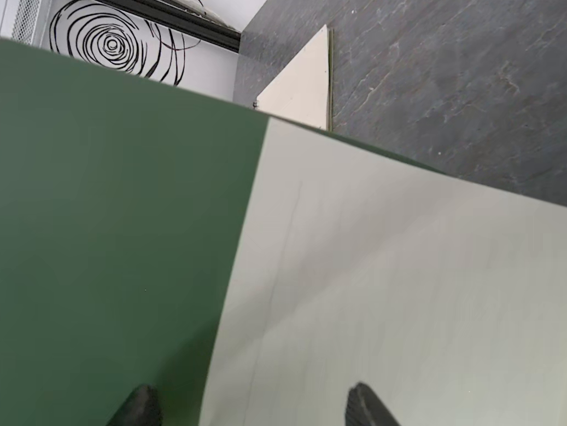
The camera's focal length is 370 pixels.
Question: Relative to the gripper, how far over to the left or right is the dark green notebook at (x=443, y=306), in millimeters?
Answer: right 63 mm

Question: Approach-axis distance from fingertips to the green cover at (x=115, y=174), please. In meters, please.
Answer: about 0.023 m

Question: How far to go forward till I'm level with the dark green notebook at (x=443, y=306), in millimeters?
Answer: about 31 mm

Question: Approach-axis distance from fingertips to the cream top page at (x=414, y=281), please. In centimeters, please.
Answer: about 3.1 cm

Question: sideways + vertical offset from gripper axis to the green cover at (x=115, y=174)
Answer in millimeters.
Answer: left 36 mm, up 50 mm

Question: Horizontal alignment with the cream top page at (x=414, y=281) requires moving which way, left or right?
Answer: right

